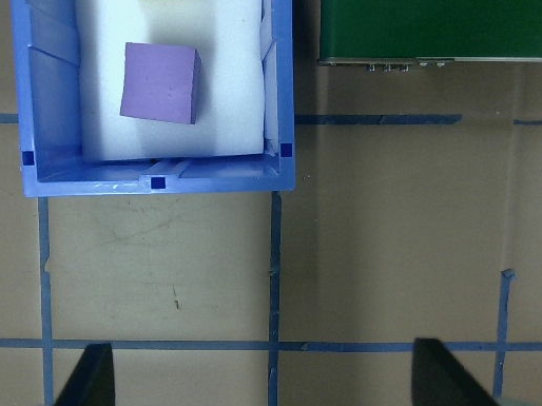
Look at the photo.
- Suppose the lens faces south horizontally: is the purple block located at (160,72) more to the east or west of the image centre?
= east
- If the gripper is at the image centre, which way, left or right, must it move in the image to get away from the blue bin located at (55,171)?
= right
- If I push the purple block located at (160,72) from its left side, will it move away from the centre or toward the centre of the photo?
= toward the centre
